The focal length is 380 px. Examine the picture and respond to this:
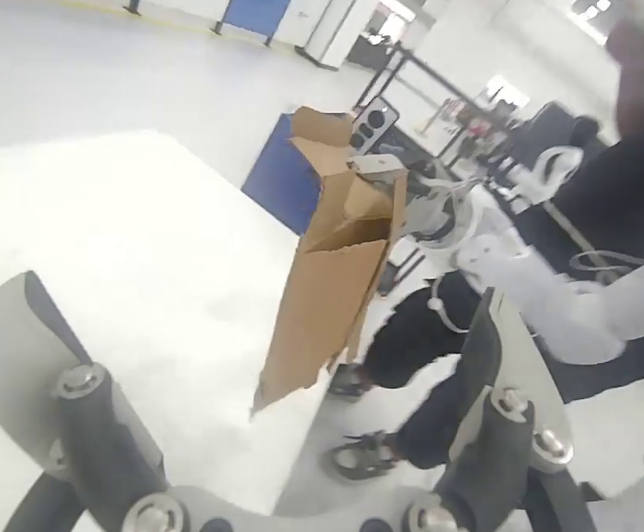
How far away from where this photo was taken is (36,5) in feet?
8.605

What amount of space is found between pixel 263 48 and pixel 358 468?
6049 millimetres

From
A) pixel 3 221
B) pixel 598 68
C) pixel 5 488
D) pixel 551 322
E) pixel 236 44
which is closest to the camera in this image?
pixel 5 488

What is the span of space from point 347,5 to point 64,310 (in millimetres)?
6782

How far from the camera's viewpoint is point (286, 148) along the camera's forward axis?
0.918 m

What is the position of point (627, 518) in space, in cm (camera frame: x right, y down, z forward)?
(29.8, 24.5, 35.6)

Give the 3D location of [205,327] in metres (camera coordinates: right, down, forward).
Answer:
(-0.159, 0.085, 0.513)

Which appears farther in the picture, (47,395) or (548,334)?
(548,334)

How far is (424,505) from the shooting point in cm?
6.0

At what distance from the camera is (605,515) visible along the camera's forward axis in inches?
14.94

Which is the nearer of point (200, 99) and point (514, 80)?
point (200, 99)

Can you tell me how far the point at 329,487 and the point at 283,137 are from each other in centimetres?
106.2

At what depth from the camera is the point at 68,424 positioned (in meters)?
0.064

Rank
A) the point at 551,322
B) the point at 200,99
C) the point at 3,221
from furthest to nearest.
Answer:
1. the point at 200,99
2. the point at 551,322
3. the point at 3,221

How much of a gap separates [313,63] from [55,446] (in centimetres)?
734.7

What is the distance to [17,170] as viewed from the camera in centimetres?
51.9

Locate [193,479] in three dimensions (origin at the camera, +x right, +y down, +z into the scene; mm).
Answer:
(-128, 213, 363)

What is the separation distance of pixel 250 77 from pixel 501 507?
190.01 inches

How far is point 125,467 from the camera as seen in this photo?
0.062 metres

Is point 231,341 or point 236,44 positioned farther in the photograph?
point 236,44

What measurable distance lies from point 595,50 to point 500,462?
7.864 m

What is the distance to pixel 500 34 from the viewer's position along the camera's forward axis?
6336 mm

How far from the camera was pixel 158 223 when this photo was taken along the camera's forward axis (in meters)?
0.614
